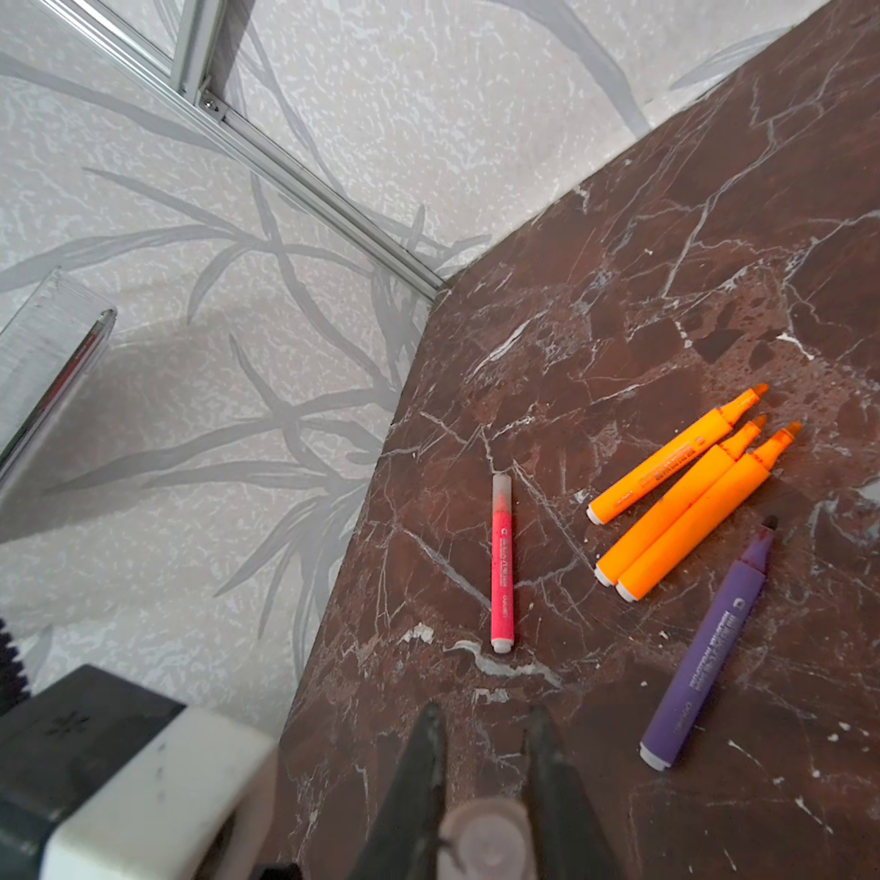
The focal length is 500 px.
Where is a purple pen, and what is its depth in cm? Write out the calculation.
Pixel: (732, 606)
Opposite edges: (650, 765), (777, 520)
Size in pixels = √((777 − 650)² + (765 − 520)²) = 276 px
True size ≈ 12.2 cm
Distance = focal length × true size / size in pixels = 500 × 12.2 / 276 = 22.1 cm
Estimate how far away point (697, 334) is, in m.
0.330
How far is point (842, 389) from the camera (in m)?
0.244
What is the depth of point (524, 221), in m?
0.641
